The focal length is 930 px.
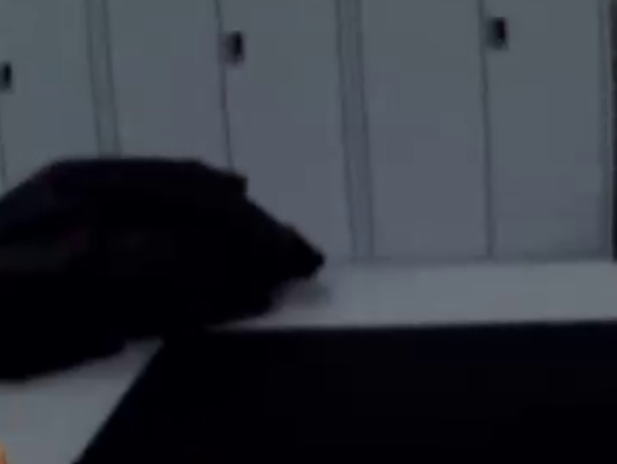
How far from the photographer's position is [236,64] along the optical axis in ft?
11.71

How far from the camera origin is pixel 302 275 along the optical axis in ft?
3.67

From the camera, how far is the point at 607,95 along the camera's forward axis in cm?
341.6

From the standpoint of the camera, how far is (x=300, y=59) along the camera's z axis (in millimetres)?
3531

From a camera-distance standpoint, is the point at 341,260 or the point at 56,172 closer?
the point at 56,172

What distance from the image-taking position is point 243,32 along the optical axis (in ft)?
11.58

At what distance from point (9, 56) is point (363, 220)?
165.9cm

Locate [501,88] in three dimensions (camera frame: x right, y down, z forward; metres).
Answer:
(0.729, -0.557, 3.465)

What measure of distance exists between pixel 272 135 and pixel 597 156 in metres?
1.28

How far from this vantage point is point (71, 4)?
357.7cm

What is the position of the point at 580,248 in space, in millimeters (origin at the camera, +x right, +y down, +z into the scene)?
(1085, 58, 3603)

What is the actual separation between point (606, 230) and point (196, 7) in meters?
1.85

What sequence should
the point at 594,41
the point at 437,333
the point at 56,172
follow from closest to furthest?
the point at 437,333
the point at 56,172
the point at 594,41

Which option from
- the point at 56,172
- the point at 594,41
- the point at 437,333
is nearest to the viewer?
the point at 437,333

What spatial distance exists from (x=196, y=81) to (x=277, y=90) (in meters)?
0.33

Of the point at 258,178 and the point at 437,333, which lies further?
the point at 258,178

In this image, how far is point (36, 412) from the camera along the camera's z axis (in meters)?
0.77

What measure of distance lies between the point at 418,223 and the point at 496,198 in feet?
1.06

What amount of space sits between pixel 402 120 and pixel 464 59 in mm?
340

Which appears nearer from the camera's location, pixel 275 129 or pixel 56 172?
pixel 56 172

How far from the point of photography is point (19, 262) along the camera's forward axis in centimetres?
82.7

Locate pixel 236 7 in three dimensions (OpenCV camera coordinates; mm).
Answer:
(-288, -878, 3506)

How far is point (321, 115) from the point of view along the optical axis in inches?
141.21
